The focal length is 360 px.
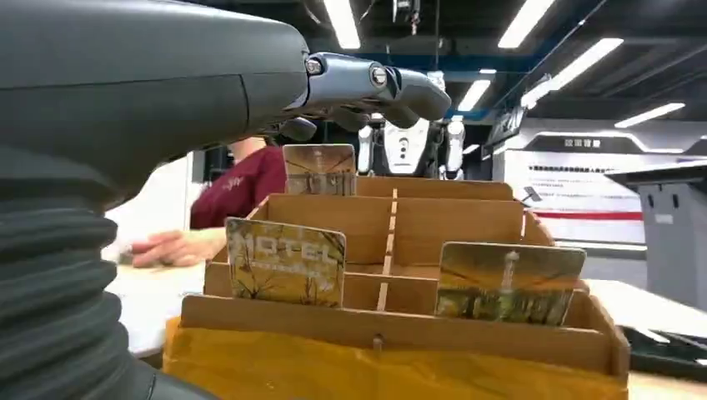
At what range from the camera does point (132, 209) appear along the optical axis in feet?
1.912

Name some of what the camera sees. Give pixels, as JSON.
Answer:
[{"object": "box", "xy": [392, 350]}]

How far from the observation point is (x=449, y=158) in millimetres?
2209

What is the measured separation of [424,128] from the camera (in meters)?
2.254
